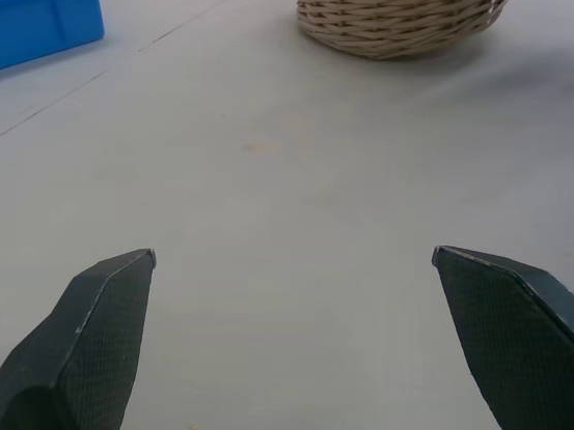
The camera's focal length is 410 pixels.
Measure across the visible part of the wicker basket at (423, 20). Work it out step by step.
Real size ~ 17.4 cm
Edge pixels: (298, 20), (494, 20)
Size in pixels = 494 - 298 = 196 px
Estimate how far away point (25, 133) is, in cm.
29.6
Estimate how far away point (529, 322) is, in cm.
6.8
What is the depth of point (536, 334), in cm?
6.6
